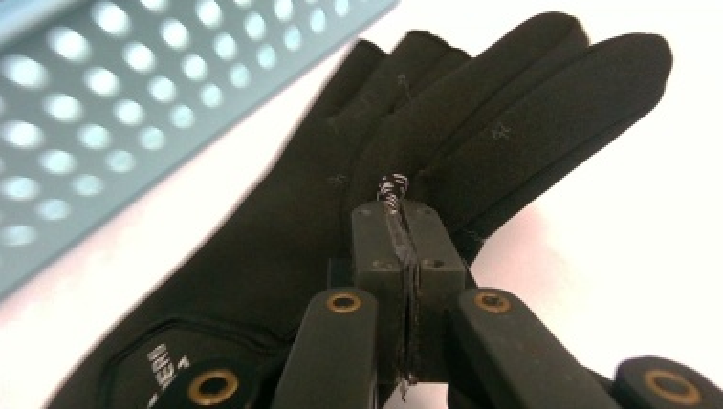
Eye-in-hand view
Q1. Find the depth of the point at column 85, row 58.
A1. 5.2 inches

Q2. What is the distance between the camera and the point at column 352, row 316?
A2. 2.6 inches

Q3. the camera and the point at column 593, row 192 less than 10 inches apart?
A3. yes

